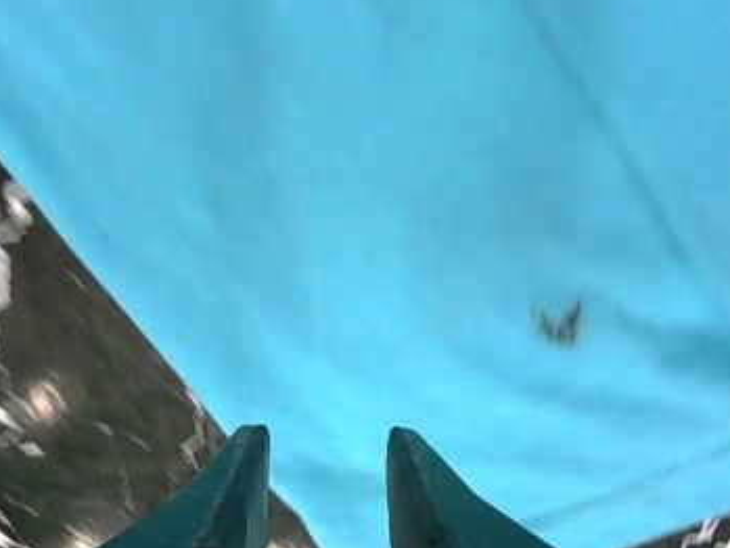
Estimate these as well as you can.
Operator: how far to the turquoise cloth near [365, 103] from the fingertips
Robot: 8.0 cm.
